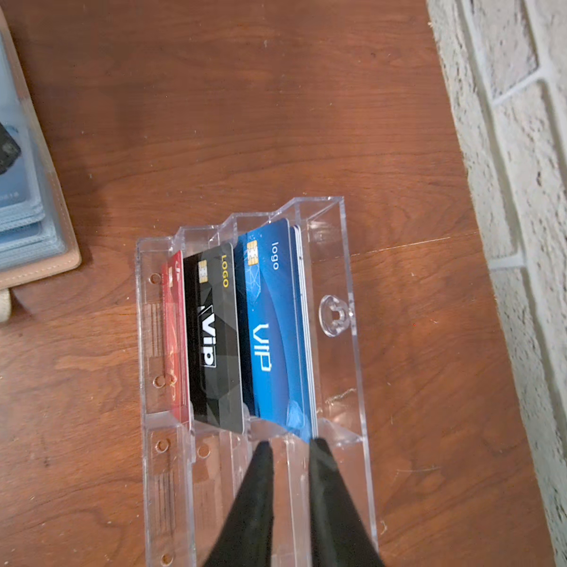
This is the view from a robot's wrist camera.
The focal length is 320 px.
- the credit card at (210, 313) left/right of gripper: left
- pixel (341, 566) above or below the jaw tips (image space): below
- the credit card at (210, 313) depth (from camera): 16.6 cm
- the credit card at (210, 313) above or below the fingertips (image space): above
